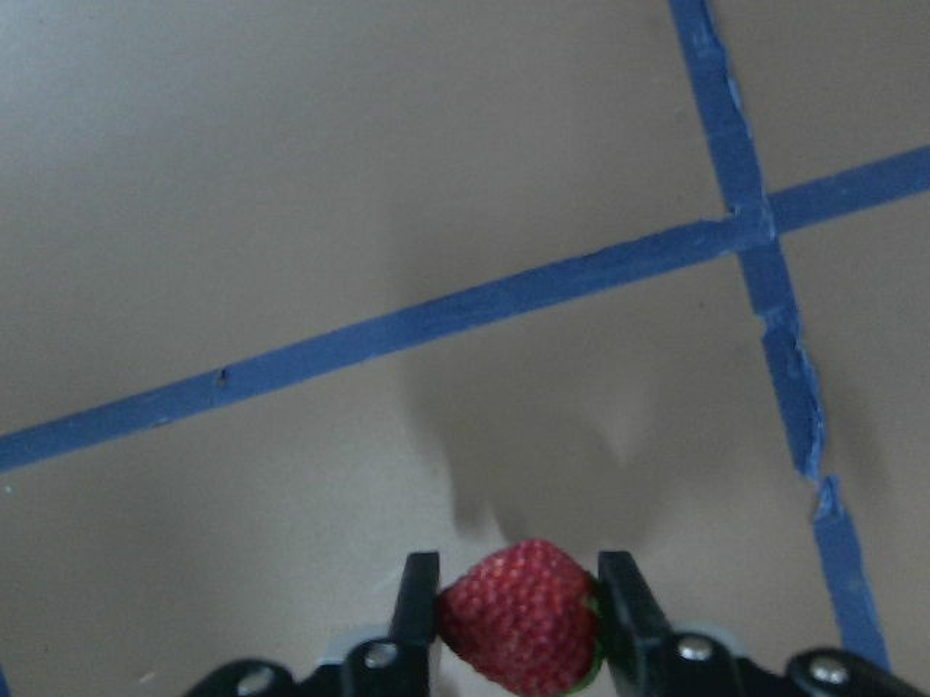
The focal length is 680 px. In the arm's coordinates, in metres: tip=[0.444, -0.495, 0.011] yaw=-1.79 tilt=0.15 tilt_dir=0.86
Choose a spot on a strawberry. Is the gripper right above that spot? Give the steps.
Strawberry: at (518, 617)
Where the gripper would land: (518, 593)
Gap right in the picture ≈ 0.001 m
Gap up in the picture ≈ 0.003 m
Picture right, in the arm's axes = (cos(yaw), sin(yaw)) = (cos(-1.79), sin(-1.79)) = (-0.217, -0.976)
Picture up, in the arm's axes = (-sin(yaw), cos(yaw)) = (0.976, -0.217)
Move = gap right × picture right + gap up × picture up = 0.001 × (-0.217, -0.976) + 0.003 × (0.976, -0.217) = (0.003, -0.002) m
New position = tip + move = (0.444, -0.495) + (0.003, -0.002) = (0.447, -0.497) m
Length of the move = √(0.003² + (-0.002)²) = 0.004 m
Lined up (within 0.02 m)? 0.004 < 0.02, so yes
